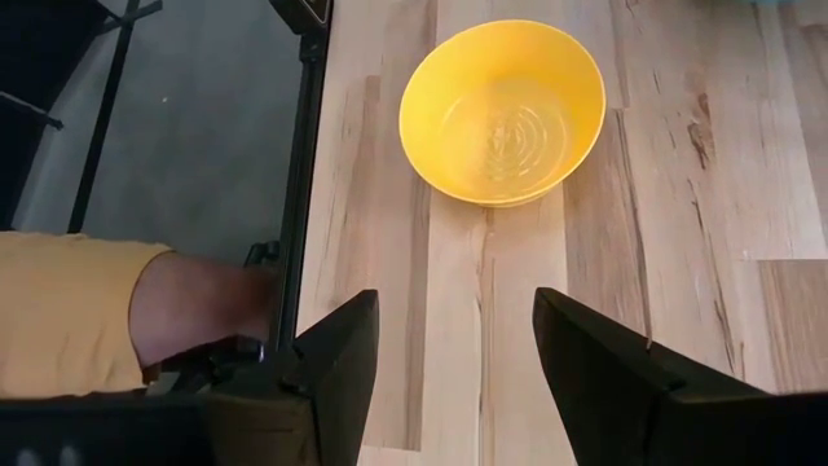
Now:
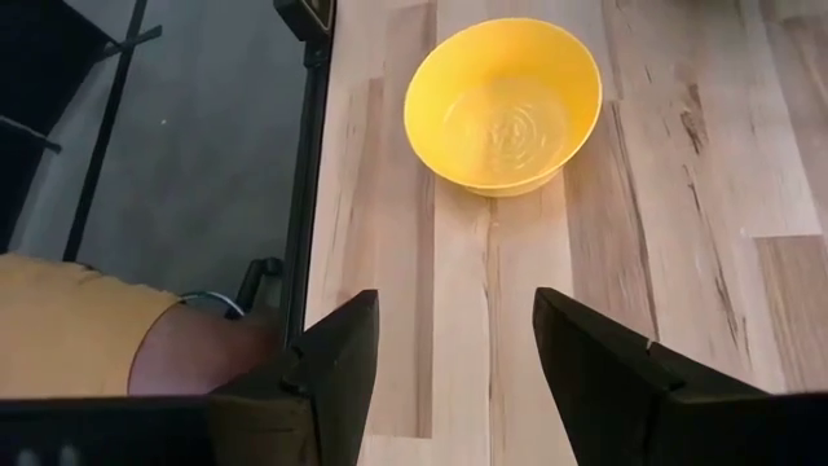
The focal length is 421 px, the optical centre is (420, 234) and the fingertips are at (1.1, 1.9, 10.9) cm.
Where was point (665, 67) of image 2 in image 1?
[674, 75]
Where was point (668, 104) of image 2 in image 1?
[675, 114]
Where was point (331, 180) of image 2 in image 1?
[325, 183]
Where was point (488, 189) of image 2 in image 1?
[483, 203]
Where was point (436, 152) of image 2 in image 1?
[432, 159]
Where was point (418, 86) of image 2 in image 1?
[415, 87]
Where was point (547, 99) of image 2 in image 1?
[550, 105]
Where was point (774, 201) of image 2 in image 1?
[780, 223]
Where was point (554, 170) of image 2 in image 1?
[554, 185]
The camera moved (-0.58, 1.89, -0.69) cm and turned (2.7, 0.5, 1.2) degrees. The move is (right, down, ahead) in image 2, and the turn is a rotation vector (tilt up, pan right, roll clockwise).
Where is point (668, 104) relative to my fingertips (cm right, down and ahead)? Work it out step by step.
Match in image 1: (675, 114)
Lens distortion: small
With the camera's turn undone = (675, 114) rotated by (-2.7, -0.5, -1.2) degrees = (665, 131)
Shift in y = 131 - 104 = 27 px
Pixels from centre = 131 - 234 = -103 px
Depth = (focal length · move down - pixels from centre · move ahead) / shift = (421 · 1.89 - (-103) · (-0.69)) / 27 = (795.69 - 71.07) / 27 = 724.62 / 27 = 26.8 cm
Right of the camera ≈ 15.9 cm
Down from the camera ≈ -8.4 cm
From the fingertips = (right, down, depth) - fingertips = (15.9, -8.4, 26.8) - (1.1, 1.9, 10.9) = (14.8, -10.3, 15.9) cm
Would the fingertips close on that exact spot? no
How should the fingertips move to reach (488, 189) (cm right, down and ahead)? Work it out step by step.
Match in image 1: (483, 203)
Lens distortion: small
With the camera's turn undone = (483, 203) rotated by (-2.7, -0.5, -1.2) degrees = (479, 222)
Shift in y = 222 - 189 = 33 px
Pixels from centre = 222 - 234 = -12 px
Depth = (focal length · move down - pixels from centre · move ahead) / shift = (421 · 1.89 - (-12) · (-0.69)) / 33 = (795.69 - 8.28) / 33 = 787.41 / 33 = 23.9 cm
Right of the camera = (x - centre x) · depth / focal length = (488 - 420) · 23.9 / 421 = 3.9 cm
Down from the camera = (y - centre y) · depth / focal length = (189 - 234) · 23.9 / 421 = -2.6 cm
From the fingertips = (right, down, depth) - fingertips = (3.9, -2.6, 23.9) - (1.1, 1.9, 10.9) = (2.8, -4.5, 13.0) cm
Would the fingertips close on that exact spot? no
